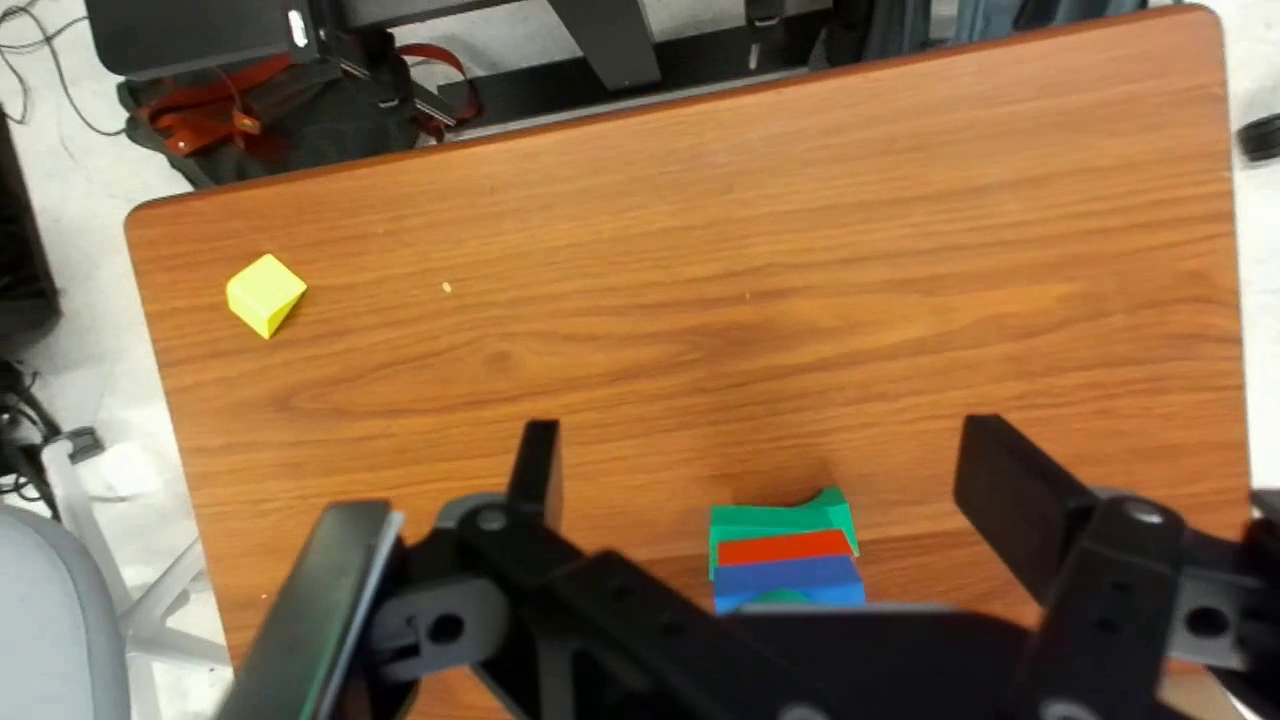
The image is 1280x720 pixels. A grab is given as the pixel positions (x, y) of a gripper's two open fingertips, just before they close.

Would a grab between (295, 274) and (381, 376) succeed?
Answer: No

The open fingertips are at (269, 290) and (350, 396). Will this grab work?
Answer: No

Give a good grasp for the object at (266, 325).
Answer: [[229, 267], [299, 327]]

